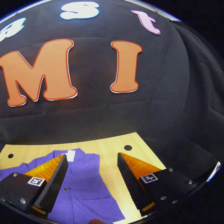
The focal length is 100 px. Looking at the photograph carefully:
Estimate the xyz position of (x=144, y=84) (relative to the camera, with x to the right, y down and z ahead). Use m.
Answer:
(0.187, -0.166, 0.519)

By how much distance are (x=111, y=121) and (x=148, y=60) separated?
44.6cm

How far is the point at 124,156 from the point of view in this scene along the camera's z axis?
12.9 cm

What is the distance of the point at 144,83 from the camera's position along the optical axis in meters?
0.513

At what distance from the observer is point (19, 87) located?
271 millimetres

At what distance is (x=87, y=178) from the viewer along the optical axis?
0.358 metres

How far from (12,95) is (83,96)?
34.8 cm

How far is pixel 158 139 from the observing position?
829 mm

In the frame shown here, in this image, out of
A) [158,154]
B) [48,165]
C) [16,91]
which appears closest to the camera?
[48,165]

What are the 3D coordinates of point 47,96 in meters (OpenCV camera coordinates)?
(-0.270, -0.076, 0.354)

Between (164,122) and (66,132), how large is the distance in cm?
73.2

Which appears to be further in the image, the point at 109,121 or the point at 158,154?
the point at 158,154

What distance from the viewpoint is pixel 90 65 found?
352 millimetres

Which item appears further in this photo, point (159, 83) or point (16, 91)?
point (159, 83)

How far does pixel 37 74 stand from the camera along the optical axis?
280 millimetres

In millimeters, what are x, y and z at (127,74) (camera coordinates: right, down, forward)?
(79, -199, 438)

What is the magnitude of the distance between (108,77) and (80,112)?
9.42 inches

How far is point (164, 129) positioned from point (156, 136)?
0.335 ft

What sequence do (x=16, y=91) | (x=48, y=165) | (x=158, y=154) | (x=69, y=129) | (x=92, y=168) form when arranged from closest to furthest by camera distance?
1. (x=48, y=165)
2. (x=16, y=91)
3. (x=92, y=168)
4. (x=69, y=129)
5. (x=158, y=154)

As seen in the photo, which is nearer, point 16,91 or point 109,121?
point 16,91

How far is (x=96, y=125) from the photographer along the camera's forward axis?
0.581 meters

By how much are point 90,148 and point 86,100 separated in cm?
36.6

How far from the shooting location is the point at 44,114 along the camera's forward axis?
406 mm
